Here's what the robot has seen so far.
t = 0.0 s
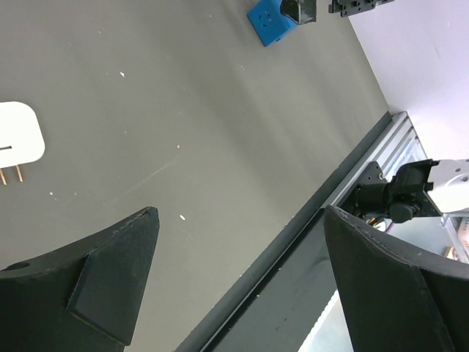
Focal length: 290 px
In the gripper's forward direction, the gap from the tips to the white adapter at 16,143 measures 11 cm.
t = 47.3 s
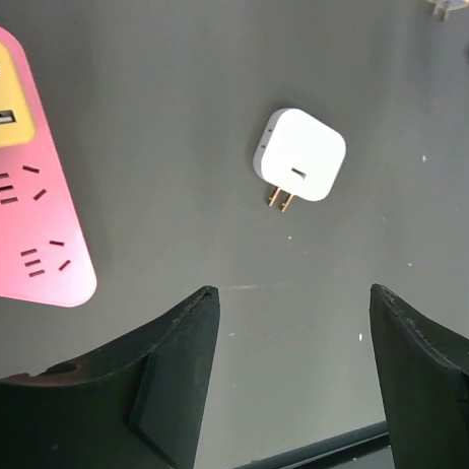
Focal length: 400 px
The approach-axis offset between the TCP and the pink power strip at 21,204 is 6 cm.
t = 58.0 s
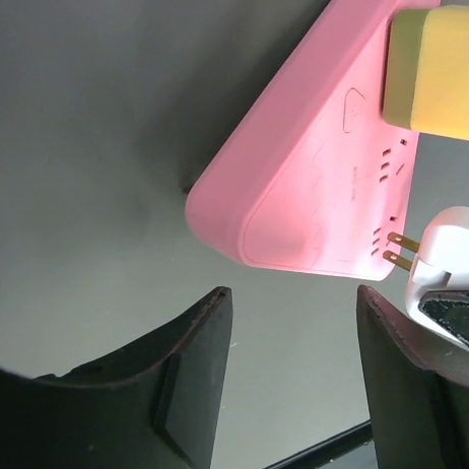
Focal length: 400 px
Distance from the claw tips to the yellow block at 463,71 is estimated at 10 cm.
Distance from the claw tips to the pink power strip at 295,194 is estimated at 4 cm.
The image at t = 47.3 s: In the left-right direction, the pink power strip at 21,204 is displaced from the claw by 14 cm left.
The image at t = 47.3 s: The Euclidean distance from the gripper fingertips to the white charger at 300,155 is 17 cm.
